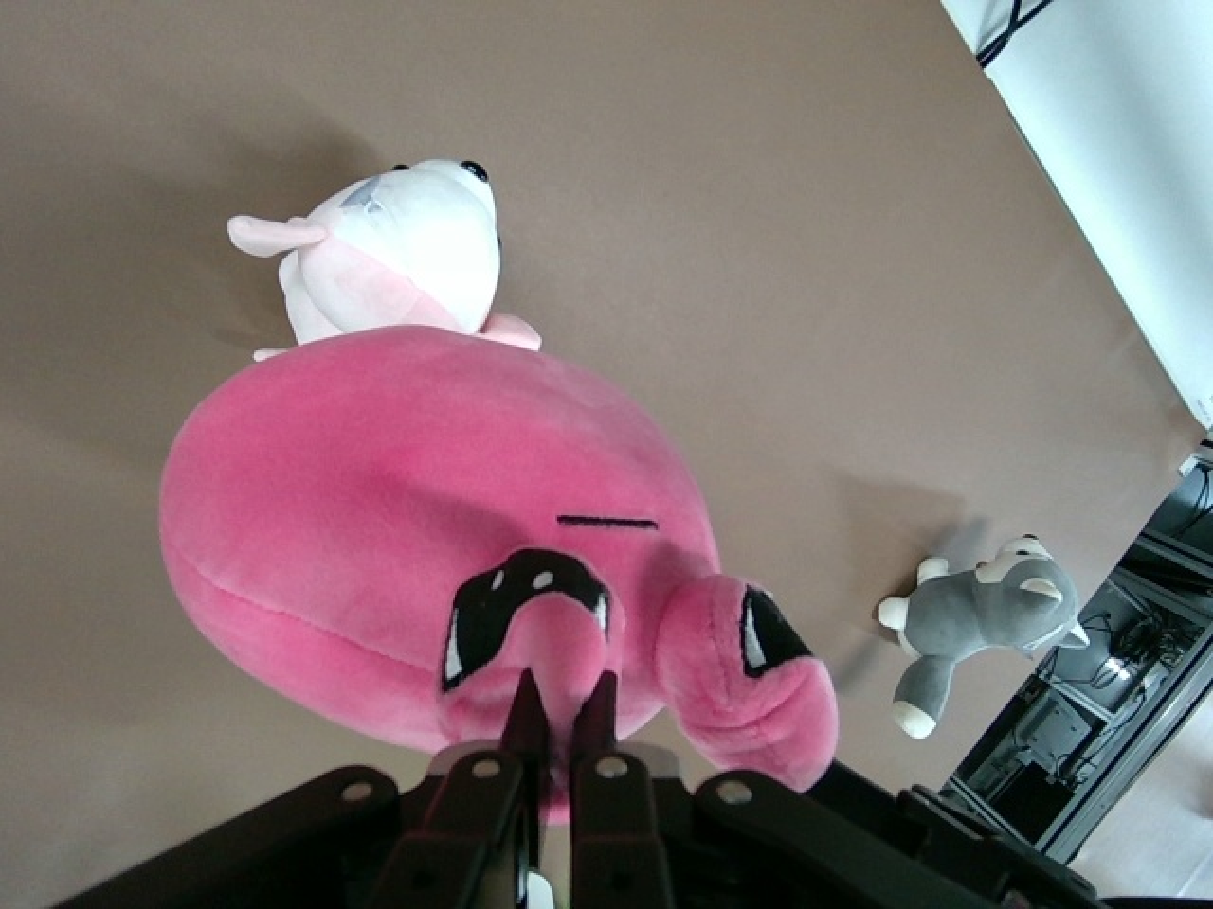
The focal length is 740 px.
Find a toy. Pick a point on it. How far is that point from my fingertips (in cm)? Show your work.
Where the fingertips would meet: pixel (566, 740), depth ≈ 16.4 cm
Toy: pixel (380, 514), depth ≈ 19.8 cm
Ahead = object depth - fingertip depth = 19.8 - 16.4 = 3.4 cm
Right of the fingertips ≈ -5.2 cm
Down from the fingertips ≈ -4.8 cm
Distance = √(ahead² + right² + down²) = √(3.4² + (-5.2)² + (-4.8)²) = 7.9 cm
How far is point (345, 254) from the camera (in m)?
0.349
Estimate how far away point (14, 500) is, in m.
0.467
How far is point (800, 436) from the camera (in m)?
0.739
